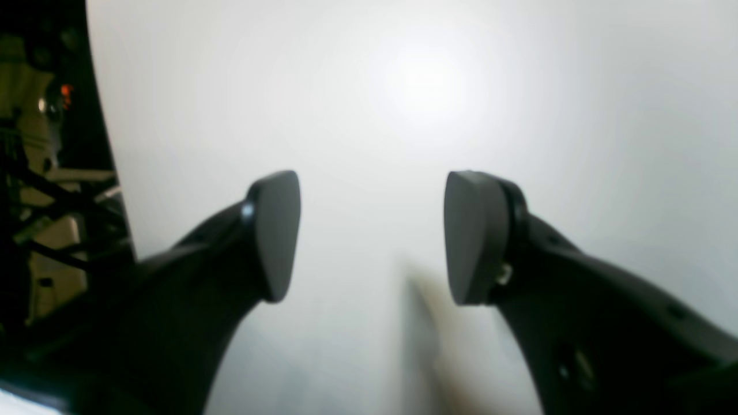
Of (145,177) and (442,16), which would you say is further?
(145,177)

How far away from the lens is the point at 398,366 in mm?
203

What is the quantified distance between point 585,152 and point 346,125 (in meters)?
0.15

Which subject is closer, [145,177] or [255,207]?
[255,207]

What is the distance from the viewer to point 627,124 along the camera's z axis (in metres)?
0.15

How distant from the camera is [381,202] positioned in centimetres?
21.0

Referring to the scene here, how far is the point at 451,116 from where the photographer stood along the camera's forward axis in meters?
0.19

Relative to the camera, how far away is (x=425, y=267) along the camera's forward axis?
195mm

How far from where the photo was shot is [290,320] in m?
0.25

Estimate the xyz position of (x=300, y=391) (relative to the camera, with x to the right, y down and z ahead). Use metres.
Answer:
(-0.058, 0.140, 0.241)

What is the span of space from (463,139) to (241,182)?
19.3 centimetres

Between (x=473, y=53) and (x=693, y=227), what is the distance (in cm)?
13.9

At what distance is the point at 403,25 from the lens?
20.5 cm

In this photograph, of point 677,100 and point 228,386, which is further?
point 228,386

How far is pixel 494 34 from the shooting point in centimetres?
17.9

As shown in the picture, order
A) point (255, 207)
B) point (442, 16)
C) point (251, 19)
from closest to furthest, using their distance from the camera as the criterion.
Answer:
1. point (255, 207)
2. point (442, 16)
3. point (251, 19)

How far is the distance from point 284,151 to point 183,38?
0.19 m

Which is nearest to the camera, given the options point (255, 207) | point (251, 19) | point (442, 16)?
point (255, 207)

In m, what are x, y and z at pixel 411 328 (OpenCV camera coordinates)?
(0.023, 0.075, 0.199)

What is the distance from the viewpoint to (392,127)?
20.7 centimetres

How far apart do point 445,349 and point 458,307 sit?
0.090ft

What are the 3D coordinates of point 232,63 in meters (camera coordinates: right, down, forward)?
(-0.130, -0.134, 0.283)

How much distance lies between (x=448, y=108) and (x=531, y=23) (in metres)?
0.06
